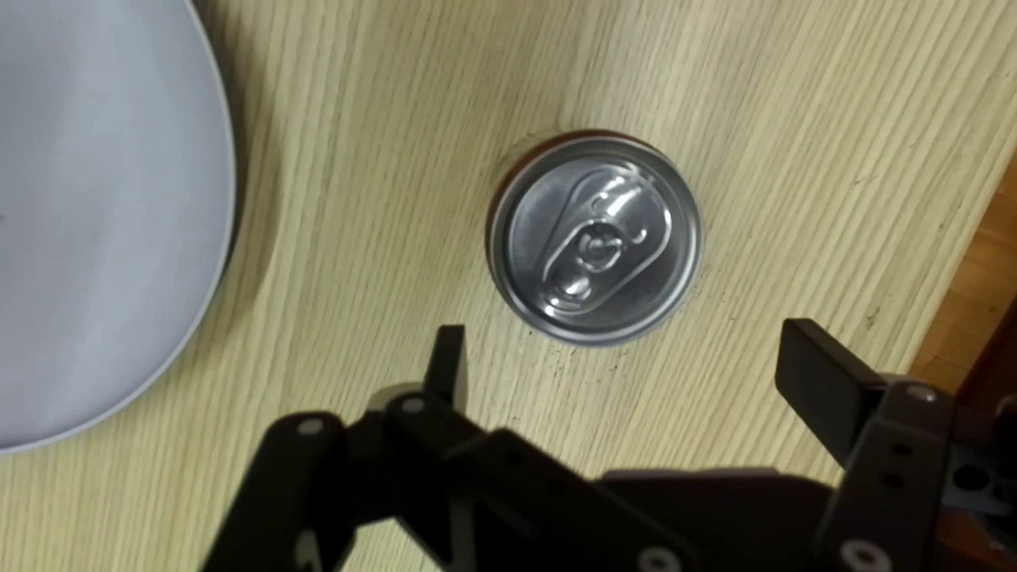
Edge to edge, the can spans 5.5 cm.
